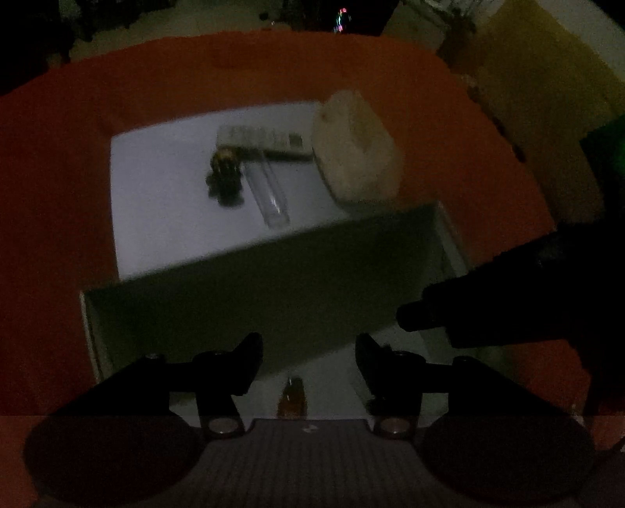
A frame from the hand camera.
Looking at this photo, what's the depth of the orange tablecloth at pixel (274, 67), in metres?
About 0.524 m from the camera.

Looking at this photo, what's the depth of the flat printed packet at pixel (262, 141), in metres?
About 0.357 m from the camera.

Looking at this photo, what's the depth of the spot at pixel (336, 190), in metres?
About 0.357 m from the camera.

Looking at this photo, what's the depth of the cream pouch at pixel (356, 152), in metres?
About 0.349 m from the camera.

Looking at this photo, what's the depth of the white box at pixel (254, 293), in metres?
About 0.330 m from the camera.

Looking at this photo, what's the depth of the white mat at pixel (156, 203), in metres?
About 0.312 m from the camera.

